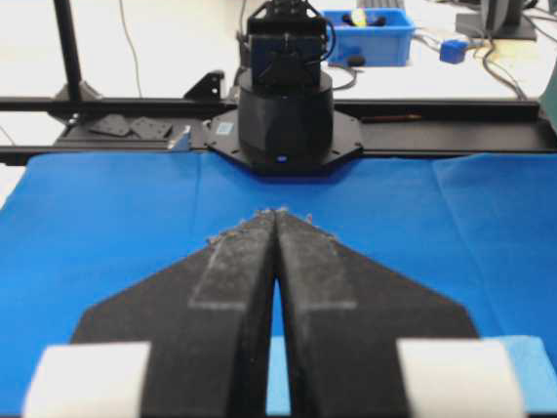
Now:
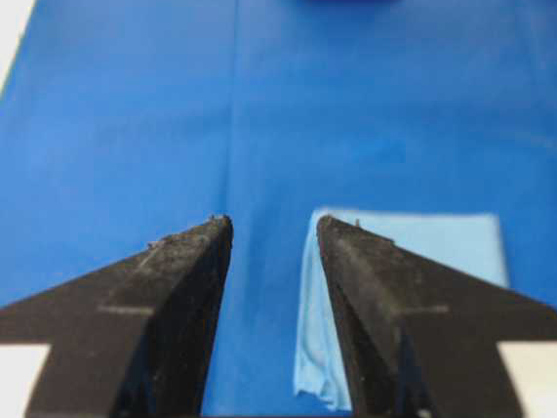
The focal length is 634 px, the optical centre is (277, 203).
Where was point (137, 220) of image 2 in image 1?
hidden
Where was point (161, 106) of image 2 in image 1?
[123, 257]
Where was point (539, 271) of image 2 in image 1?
hidden
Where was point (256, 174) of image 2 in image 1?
hidden
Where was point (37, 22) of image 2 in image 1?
[16, 195]
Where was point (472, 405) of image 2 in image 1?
on the gripper
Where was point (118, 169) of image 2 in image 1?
[76, 306]
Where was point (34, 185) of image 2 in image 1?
out of view
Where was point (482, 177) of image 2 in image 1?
hidden
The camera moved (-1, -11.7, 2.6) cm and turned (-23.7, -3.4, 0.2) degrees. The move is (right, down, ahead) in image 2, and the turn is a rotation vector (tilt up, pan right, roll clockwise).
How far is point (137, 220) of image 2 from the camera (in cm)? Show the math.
In image 1: hidden, so can't triangulate
Estimated depth: about 51.5 cm
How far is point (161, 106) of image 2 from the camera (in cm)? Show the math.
In image 1: (123, 257)
Lens distortion: small
Without the rotation = (123, 257) rotated by (23.7, 3.4, -0.2) degrees = (156, -12)
Shift in y = -12 - 106 = -118 px
Pixels from centre = -12 - 203 = -215 px
Depth = (focal length * move down - pixels from centre * move ahead) / shift = (634 * (-11.7) - (-215) * 2.6) / (-118) = (-7417.8 - (-559)) / (-118) = -6858.8 / (-118) = 58.1 cm
